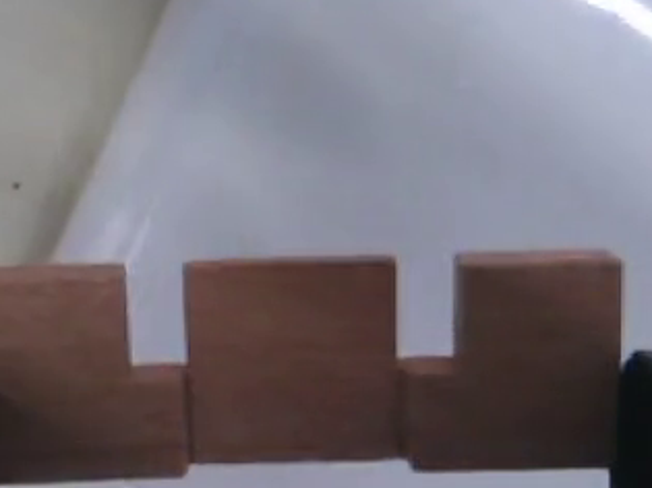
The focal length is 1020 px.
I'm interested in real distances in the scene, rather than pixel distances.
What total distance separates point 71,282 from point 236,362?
2.1 centimetres

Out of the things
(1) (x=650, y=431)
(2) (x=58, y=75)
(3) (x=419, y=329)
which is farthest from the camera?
(3) (x=419, y=329)

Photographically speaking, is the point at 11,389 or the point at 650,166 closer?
the point at 11,389

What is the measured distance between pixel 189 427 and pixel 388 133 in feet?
0.288

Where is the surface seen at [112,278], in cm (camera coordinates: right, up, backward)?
(-2.4, -0.4, -11.3)

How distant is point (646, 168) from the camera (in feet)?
0.645

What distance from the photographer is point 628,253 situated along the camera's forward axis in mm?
203

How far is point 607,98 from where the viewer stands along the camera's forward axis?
0.191 m

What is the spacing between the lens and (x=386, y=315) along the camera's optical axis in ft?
0.389

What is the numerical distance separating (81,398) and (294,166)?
0.086m

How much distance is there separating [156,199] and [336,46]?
0.146 ft

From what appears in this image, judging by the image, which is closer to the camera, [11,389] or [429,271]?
[11,389]

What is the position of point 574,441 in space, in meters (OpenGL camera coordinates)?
(0.028, -0.023, -0.121)

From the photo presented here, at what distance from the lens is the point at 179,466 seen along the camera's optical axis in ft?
0.388

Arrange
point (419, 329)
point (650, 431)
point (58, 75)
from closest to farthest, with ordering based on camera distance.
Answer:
point (650, 431), point (58, 75), point (419, 329)

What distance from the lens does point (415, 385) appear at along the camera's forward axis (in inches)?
4.69

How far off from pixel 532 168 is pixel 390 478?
7.3cm

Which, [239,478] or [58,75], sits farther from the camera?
[239,478]

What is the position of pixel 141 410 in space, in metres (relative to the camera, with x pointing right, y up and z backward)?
(-0.021, -0.019, -0.116)

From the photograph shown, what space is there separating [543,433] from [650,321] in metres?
0.098

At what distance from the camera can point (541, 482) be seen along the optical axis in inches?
8.80

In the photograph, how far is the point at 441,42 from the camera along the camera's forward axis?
0.605 ft

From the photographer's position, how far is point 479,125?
0.627ft
